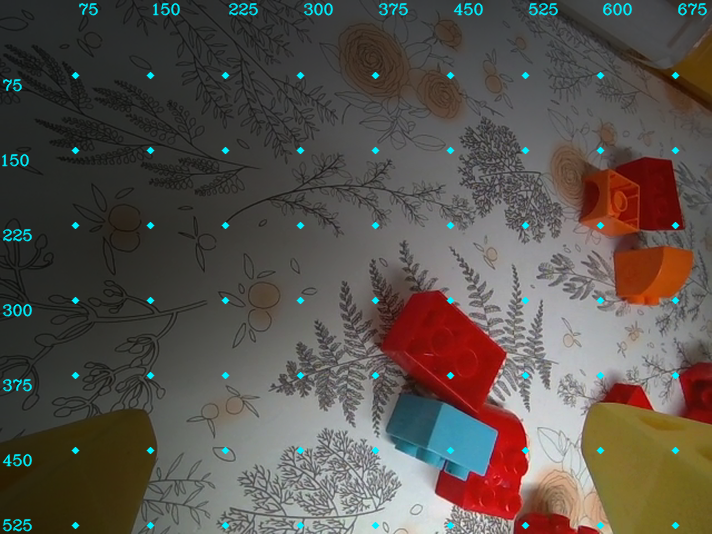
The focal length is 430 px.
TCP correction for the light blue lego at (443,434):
Right: 3 centimetres, down: 6 centimetres
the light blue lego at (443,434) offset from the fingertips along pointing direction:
5 centimetres
